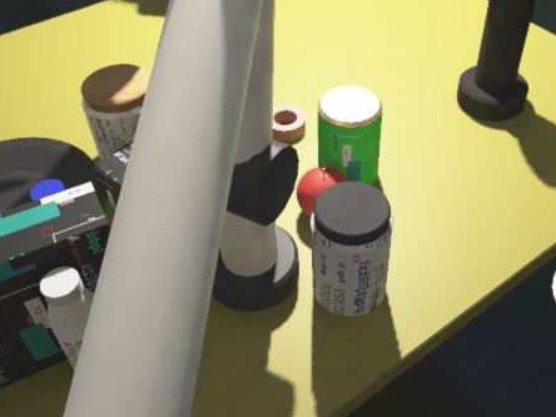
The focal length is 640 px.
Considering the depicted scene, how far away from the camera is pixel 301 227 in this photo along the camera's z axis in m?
0.73

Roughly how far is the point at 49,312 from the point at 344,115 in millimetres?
354

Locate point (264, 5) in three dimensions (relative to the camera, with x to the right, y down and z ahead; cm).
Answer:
(-1.0, -14.8, 46.0)

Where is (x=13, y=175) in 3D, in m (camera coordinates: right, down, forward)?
(-0.326, -0.041, 0.812)

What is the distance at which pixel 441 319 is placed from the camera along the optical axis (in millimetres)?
636

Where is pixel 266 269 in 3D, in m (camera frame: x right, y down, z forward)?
(-0.011, 0.061, 0.646)

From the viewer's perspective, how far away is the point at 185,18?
0.37 metres

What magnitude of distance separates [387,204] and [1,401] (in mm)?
395

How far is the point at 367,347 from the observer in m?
0.62

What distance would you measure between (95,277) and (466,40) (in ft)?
2.27

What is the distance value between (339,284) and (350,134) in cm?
17.8

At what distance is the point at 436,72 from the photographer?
92.5cm

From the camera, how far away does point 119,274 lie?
31.6 cm

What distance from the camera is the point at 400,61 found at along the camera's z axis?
37.28 inches

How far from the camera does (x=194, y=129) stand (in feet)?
1.13

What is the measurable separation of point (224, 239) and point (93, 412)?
33.3 centimetres

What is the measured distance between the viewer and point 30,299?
1.838 ft
